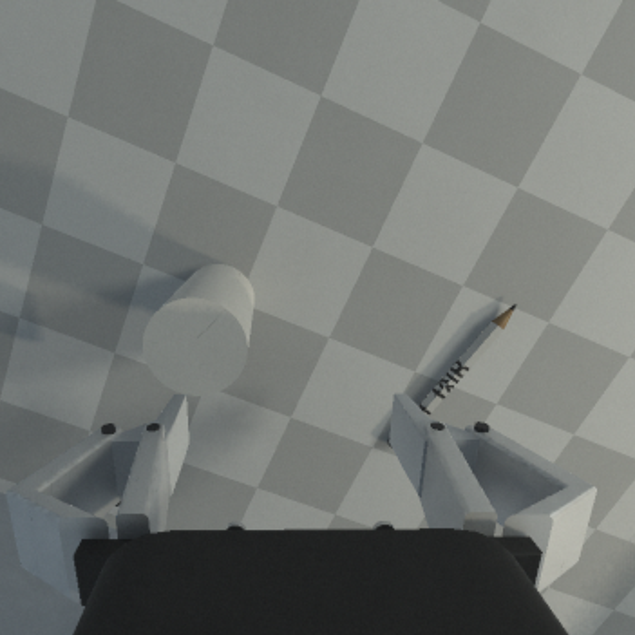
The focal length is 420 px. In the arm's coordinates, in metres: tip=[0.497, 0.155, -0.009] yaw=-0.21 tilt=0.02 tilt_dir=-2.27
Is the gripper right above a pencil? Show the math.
Pencil: pixel (465, 362)
Where the gripper would land: (285, 373)
Offset right in the image ≈ 0.089 m
Offset up in the image ≈ 0.010 m
Image right, in the arm's axes = (cos(yaw), sin(yaw)) = (cos(-0.21), sin(-0.21)) = (0.978, -0.208)
Image up, in the arm's axes = (-sin(yaw), cos(yaw)) = (0.208, 0.978)
Move = offset right × image right + offset up × image up = 0.089 × (0.978, -0.208) + 0.010 × (0.208, 0.978) = (0.089, -0.009) m
Goal = tip + move = (0.497, 0.155) + (0.089, -0.009) = (0.586, 0.146) m
Distance to move = √(0.089² + (-0.009)²) = 0.089 m
Lined up (within 0.02 m)? 0.089 ≥ 0.02, so no
